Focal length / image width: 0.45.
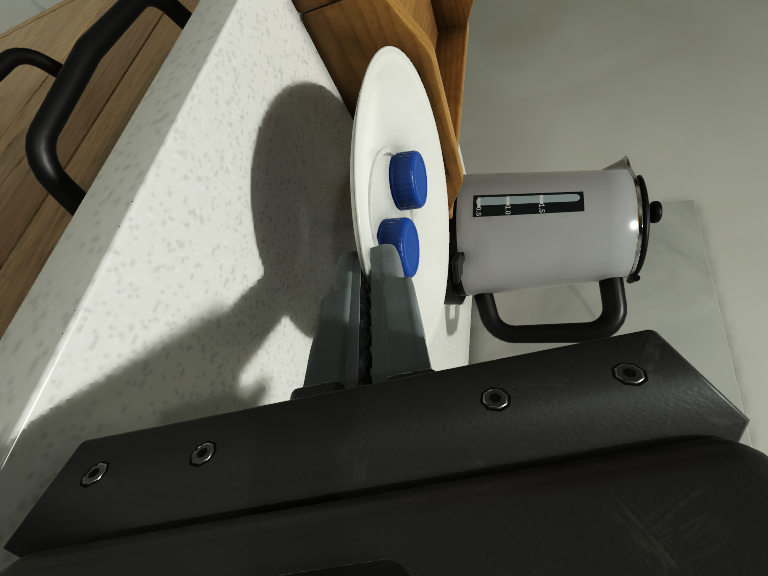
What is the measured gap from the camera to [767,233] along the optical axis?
1.943 feet

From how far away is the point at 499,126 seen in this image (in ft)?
2.921

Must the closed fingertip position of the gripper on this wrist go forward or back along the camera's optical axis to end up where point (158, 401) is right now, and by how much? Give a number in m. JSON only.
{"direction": "back", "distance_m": 0.037}

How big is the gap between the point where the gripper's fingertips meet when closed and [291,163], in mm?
74

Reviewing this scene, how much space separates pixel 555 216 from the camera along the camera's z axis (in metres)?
0.377

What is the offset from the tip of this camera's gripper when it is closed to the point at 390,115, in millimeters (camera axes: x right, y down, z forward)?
(8, -77, 26)

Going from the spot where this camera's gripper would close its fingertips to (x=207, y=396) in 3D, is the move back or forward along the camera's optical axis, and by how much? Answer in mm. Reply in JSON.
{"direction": "back", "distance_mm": 20}

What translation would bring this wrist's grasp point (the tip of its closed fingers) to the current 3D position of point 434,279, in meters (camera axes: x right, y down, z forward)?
(0.038, 0.003, 0.086)

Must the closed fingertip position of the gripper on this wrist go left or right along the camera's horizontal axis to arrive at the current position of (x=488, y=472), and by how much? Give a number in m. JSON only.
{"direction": "right", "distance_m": 0.020}

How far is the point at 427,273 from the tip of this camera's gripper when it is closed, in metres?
0.087

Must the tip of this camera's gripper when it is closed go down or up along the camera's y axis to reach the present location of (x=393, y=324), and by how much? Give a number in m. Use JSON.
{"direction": "down", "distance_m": 0.018}

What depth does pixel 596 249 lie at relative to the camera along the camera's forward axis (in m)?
0.374

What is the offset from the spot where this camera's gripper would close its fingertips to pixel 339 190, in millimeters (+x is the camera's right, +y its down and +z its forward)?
(-23, -53, 74)

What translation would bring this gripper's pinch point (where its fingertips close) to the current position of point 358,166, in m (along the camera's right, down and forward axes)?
(-0.004, -0.033, -0.028)

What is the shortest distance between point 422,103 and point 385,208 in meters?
0.071

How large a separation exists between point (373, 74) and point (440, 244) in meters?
0.131

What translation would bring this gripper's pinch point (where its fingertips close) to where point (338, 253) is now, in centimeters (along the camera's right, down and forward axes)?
(-2.3, -1.3, 7.2)

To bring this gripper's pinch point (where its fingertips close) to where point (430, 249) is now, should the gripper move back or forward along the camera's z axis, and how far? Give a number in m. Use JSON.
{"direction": "forward", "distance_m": 0.088}

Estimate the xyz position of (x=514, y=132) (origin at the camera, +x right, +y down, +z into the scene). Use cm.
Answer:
(31.2, -37.1, 86.6)
